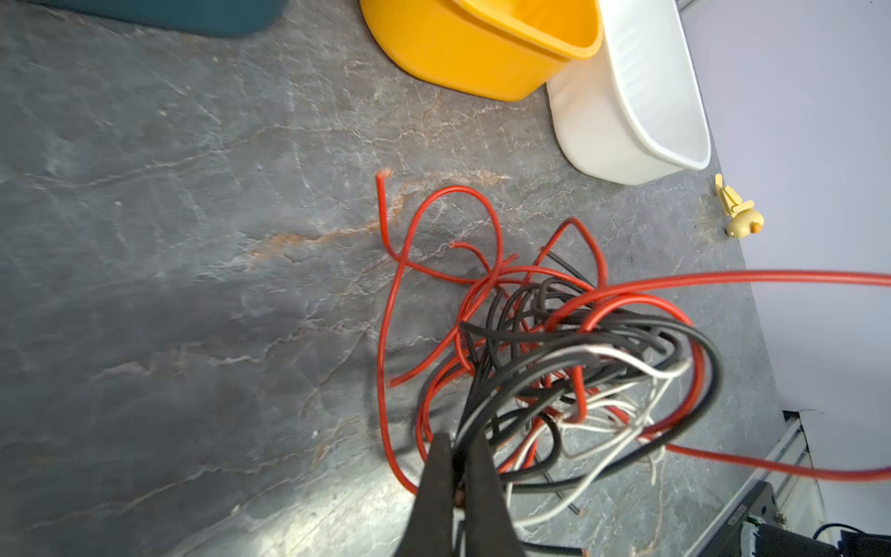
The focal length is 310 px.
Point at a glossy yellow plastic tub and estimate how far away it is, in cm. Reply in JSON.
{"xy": [490, 49], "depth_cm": 17.6}
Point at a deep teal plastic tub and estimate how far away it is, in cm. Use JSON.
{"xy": [233, 20], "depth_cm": 13.5}
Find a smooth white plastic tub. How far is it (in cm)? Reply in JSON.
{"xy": [608, 140], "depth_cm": 23.8}
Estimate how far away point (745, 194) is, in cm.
53.2
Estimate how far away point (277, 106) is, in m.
0.15
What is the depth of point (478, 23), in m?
0.16
